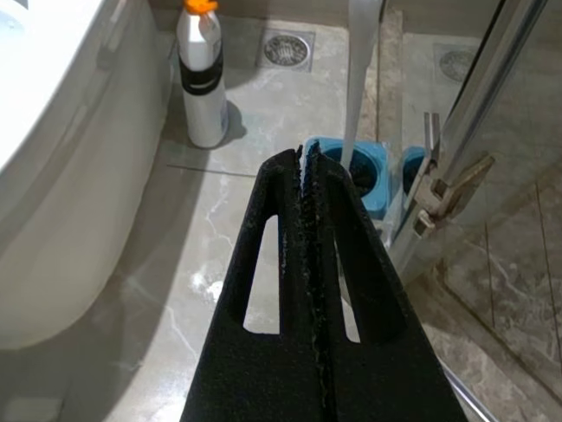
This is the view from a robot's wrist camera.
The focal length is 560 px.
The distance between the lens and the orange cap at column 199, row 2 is 69 cm.
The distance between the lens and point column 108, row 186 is 73 cm.
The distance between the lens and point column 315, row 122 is 93 cm.
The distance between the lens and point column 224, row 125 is 88 cm.
